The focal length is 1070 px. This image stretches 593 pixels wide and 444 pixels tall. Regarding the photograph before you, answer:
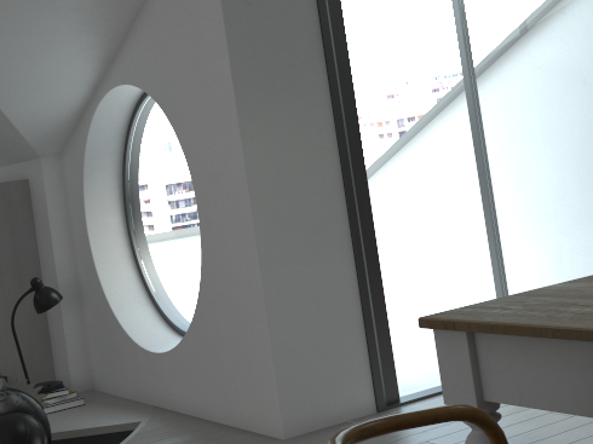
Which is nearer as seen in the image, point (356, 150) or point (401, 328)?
point (356, 150)

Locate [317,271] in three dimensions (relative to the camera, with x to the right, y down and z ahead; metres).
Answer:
(0.10, 0.22, 4.97)

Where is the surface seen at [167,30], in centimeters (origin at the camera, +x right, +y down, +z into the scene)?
(-63, -94, 521)

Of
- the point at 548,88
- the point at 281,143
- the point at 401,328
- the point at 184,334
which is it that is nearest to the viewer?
the point at 281,143

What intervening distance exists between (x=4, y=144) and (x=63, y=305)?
107cm

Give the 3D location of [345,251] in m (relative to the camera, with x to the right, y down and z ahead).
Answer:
(0.23, 0.13, 5.06)

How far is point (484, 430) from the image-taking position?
2.09 m

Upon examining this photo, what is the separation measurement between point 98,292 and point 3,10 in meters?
2.05

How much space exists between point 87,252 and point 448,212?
3179 mm

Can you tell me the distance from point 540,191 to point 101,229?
21.7 metres

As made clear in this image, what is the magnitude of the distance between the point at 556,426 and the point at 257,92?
1.90m

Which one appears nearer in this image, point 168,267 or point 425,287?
point 425,287

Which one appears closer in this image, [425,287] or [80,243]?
[80,243]

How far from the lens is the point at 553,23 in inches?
1052

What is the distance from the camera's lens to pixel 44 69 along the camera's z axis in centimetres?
562

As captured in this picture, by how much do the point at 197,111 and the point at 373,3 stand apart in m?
16.1

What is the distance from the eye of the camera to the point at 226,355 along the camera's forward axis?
5.17 meters

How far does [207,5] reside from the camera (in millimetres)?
4848

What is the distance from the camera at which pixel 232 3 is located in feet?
15.7

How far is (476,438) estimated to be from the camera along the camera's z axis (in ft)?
8.15

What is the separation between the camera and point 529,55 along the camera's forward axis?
88.3ft

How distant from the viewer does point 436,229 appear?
8648 mm

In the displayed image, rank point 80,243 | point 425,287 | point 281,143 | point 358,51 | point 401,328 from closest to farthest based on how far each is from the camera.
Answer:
point 281,143 → point 80,243 → point 401,328 → point 425,287 → point 358,51
